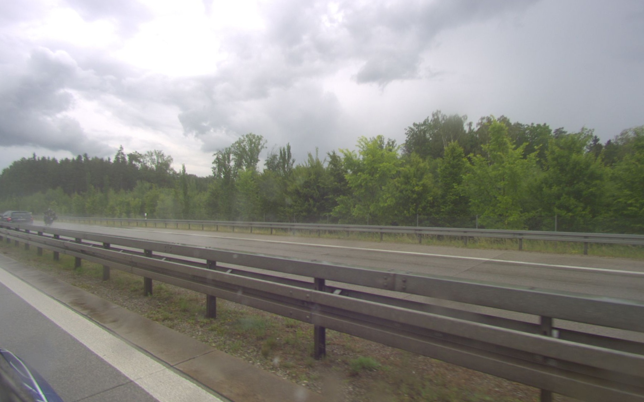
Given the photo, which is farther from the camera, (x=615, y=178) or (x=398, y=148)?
(x=398, y=148)

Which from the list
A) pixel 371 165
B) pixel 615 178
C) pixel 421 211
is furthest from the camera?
pixel 371 165

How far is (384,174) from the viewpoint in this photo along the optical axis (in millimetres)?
20522

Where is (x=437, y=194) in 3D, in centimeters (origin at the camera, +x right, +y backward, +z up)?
(609, -1895, 31)

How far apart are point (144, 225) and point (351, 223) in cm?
2584

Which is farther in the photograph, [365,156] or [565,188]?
[365,156]

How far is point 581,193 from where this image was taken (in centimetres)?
1517

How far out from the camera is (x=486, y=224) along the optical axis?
17316 millimetres

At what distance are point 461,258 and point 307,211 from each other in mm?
13360

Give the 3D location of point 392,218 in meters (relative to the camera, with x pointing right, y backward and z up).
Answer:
(3.96, -20.07, -0.93)

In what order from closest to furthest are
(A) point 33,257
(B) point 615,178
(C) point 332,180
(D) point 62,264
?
(D) point 62,264
(A) point 33,257
(B) point 615,178
(C) point 332,180

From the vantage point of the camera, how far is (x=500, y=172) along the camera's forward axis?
672 inches

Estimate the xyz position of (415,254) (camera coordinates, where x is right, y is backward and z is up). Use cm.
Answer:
(334, -1285, -187)

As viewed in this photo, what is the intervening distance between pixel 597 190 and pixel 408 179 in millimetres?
8255

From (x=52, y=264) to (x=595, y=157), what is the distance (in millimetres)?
19201

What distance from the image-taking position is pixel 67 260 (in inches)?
440

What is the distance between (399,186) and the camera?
1989cm

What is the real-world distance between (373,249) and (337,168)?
9.98 m

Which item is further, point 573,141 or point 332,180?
point 332,180

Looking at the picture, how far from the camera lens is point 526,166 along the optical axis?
649 inches

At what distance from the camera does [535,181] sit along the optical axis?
15.6m

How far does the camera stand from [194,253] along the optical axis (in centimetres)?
1361

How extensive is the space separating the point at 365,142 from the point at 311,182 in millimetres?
5416
